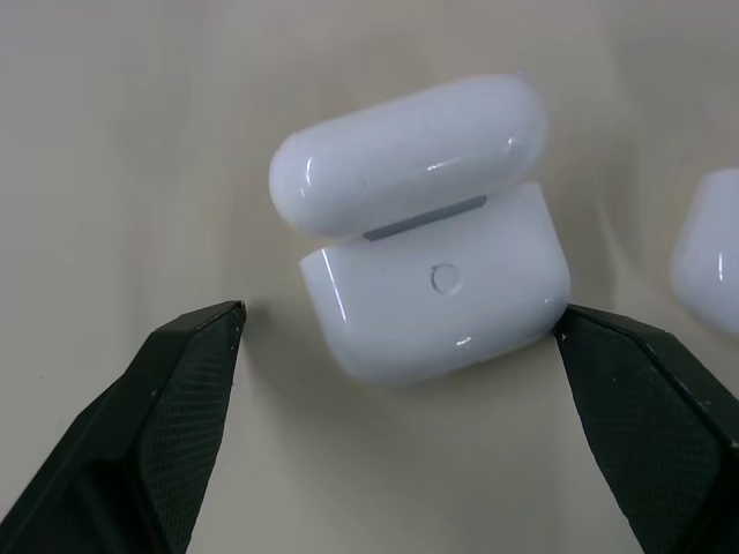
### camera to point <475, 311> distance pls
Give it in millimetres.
81 millimetres

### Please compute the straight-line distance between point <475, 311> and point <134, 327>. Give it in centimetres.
7.5 centimetres

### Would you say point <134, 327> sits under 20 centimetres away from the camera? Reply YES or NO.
YES

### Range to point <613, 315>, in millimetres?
80 millimetres

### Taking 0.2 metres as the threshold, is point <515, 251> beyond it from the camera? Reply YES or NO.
NO

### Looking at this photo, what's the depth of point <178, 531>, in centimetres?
6.5 centimetres

